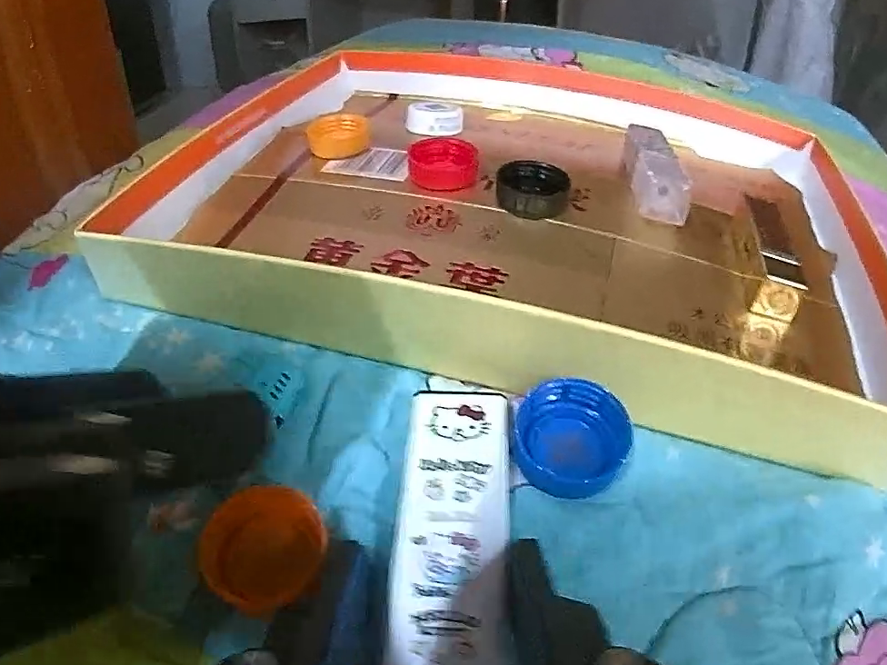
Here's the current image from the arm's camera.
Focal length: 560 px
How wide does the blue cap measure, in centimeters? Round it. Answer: 3
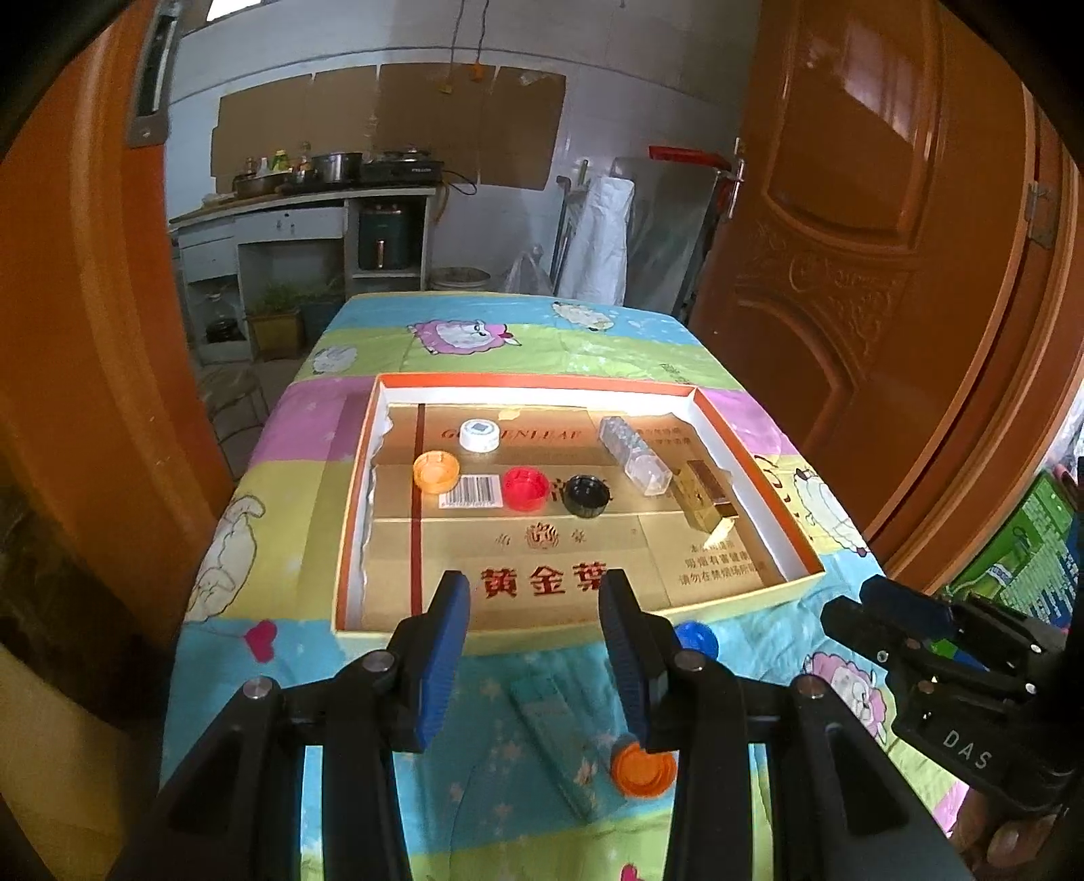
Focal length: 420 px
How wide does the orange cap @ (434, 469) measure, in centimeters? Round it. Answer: 3
